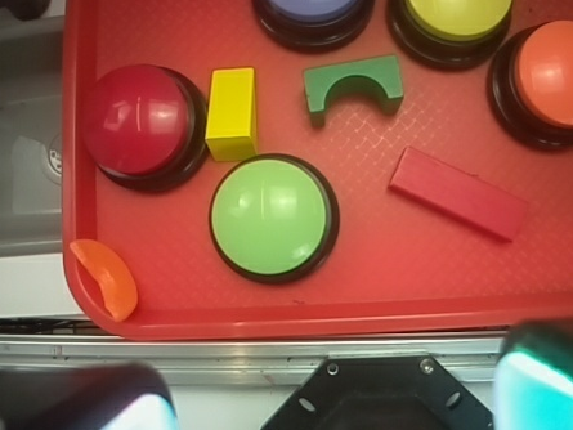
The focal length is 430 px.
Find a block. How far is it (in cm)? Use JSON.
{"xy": [457, 195], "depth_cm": 27.6}
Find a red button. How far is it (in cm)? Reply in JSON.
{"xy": [142, 122], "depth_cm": 26.1}
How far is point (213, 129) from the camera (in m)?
0.271
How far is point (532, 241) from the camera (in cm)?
29.2
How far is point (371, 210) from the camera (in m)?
0.292
